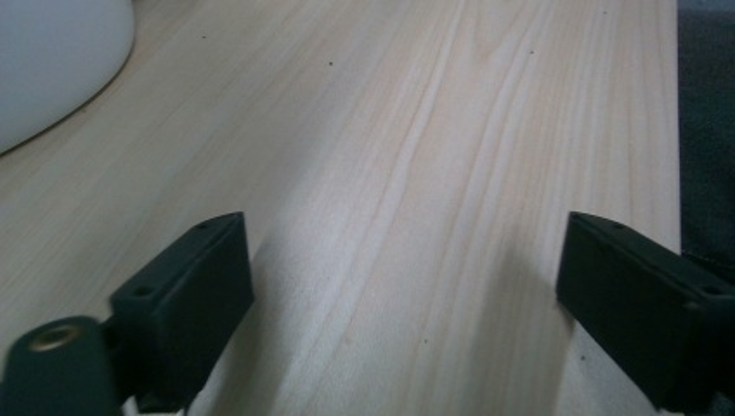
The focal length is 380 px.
**Judging from the image, how far is the surface at (63,134) from the surface at (297,330), in centimeters? A rough figure will do.**
11

**In this picture, how far from the camera is the surface at (297,330), in centimeters? A rough figure will do.**
10

**what depth is the surface at (63,134) at
(Unit: centimeters) A rough figure will do.**
13

**Depth to the surface at (14,260), please. (Unit: centimeters) A rough figure will do.**
10

**How far is the surface at (267,151) located from the surface at (217,293), in centimeters? A rough figure will do.**
6

